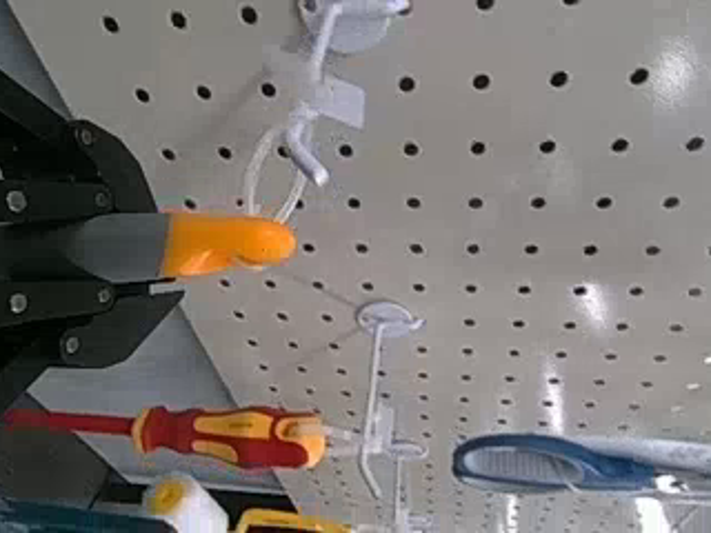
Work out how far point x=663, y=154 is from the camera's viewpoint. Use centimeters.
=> Approx. 19.2 cm.
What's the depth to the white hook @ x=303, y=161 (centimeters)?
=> Approx. 10.7 cm.
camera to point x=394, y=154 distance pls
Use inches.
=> Approx. 8.4 in.
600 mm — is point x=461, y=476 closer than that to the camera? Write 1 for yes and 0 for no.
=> 1
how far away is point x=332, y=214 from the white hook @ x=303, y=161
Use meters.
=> Approx. 0.135 m.
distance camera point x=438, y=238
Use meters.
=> Approx. 0.242 m.
